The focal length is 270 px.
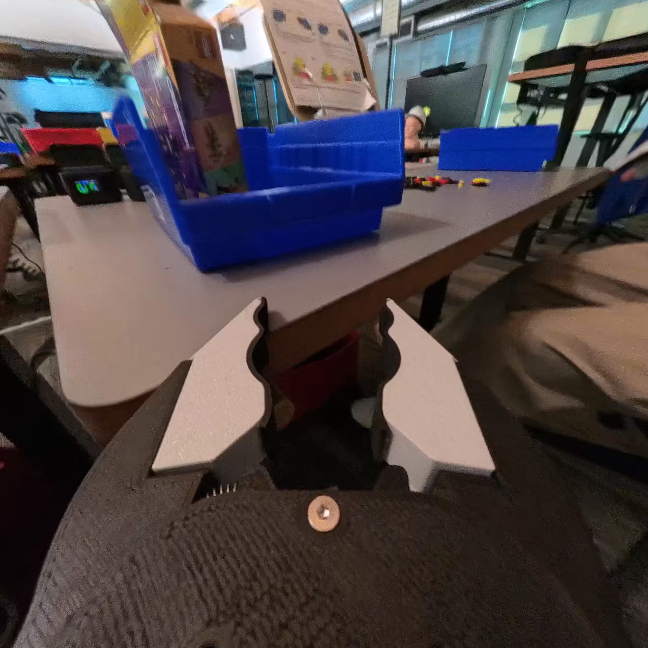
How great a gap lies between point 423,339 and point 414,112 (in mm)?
3965

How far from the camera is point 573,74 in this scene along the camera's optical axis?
4.655 feet

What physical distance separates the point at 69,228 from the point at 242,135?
261 millimetres

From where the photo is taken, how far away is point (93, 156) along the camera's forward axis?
0.495 m

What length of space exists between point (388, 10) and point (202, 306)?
3.690 meters

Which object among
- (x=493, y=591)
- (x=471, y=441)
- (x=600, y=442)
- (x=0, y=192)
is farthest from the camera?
(x=600, y=442)

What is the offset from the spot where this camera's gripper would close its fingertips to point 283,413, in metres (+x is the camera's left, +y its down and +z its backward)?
(0.029, 0.078, -0.040)

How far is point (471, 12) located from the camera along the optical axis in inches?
194.20

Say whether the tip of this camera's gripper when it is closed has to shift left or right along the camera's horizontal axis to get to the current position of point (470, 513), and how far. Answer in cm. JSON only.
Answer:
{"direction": "right", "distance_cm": 2.7}

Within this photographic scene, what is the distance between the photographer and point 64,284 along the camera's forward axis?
0.635 ft

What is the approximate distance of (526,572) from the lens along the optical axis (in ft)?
0.141

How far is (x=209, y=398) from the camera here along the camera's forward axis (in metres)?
0.076

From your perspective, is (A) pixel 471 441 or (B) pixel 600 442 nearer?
(A) pixel 471 441

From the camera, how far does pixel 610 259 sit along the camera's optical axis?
39.6 centimetres

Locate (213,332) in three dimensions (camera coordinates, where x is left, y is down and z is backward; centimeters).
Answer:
(5.7, 0.5, -14.0)

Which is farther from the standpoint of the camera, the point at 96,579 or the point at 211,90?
the point at 211,90

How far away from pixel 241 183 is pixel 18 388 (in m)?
0.412

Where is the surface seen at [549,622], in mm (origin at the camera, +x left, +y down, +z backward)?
(-32, 42, -38)

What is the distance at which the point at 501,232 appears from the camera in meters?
0.329

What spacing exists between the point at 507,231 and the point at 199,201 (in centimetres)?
35.4

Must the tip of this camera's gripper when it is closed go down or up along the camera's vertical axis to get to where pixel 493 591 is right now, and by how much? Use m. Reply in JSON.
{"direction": "down", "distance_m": 0.055}

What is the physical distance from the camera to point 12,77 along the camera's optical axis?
14.886 ft

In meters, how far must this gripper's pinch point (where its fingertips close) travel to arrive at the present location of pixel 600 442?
1.081

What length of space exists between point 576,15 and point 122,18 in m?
7.928

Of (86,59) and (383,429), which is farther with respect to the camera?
(86,59)

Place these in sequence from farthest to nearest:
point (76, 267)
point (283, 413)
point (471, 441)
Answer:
point (76, 267) → point (283, 413) → point (471, 441)

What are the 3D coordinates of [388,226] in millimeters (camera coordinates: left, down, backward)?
(-73, -111, -308)
